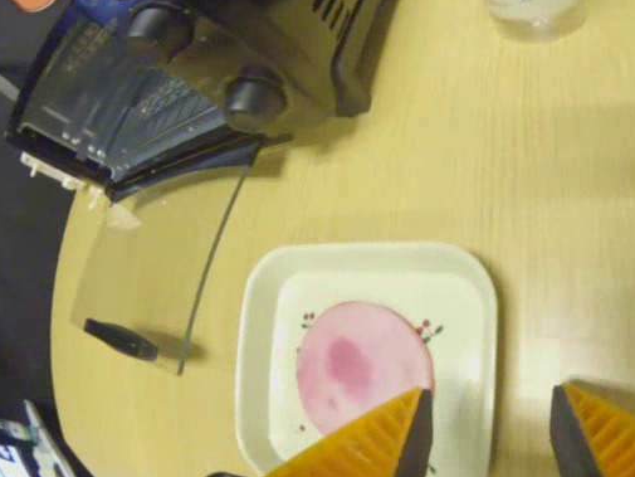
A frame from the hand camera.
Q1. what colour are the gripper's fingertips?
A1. orange

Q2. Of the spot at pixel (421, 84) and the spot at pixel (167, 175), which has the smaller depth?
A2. The spot at pixel (421, 84).

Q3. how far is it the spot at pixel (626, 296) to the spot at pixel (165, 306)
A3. 34.2 centimeters.

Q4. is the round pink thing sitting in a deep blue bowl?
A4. no, it's in a shallow white dish with rounded corners.

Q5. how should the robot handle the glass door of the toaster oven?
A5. gently, by its black handle

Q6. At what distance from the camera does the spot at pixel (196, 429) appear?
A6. 27.6 centimeters.

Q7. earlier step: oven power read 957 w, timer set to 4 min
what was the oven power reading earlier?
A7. 957 w

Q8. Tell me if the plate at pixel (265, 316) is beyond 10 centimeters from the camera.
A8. Yep.

